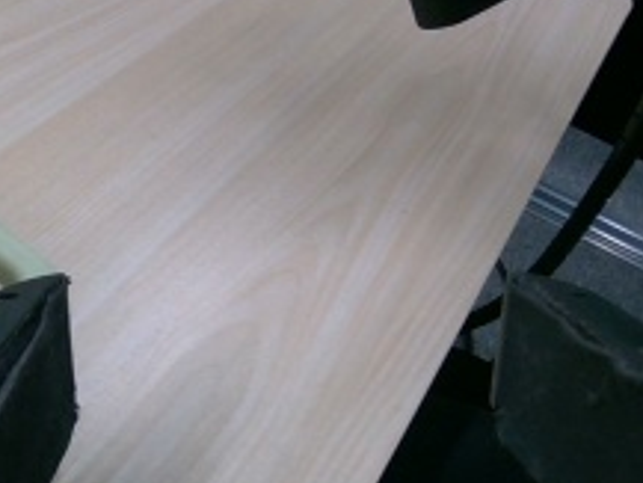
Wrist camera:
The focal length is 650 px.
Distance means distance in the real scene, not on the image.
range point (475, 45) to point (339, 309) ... 8.4 in.
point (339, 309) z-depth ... 9.6 in.
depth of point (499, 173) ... 12.4 in.
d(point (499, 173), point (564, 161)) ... 54.2 in.
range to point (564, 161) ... 62.9 in.
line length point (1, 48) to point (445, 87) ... 8.8 in.
